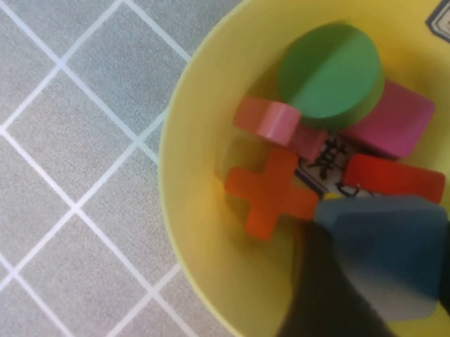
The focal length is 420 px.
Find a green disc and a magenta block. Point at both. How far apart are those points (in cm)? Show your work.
Green disc: at (332, 75), depth ≈ 14.2 cm
Magenta block: at (392, 129), depth ≈ 14.8 cm
Offset in the image plane ≈ 2.8 cm
Depth offset = 14.8 - 14.2 = 0.6 cm
Distance = √(offset in the image plane² + depth offset²) = √(2.8² + 0.6²) = 2.9 cm
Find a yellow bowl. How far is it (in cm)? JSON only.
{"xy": [240, 274], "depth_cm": 14.2}
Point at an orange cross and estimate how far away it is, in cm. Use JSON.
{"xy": [269, 191], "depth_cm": 15.2}
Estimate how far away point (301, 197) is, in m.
0.150
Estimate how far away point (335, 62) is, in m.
0.142
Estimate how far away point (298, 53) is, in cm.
14.6
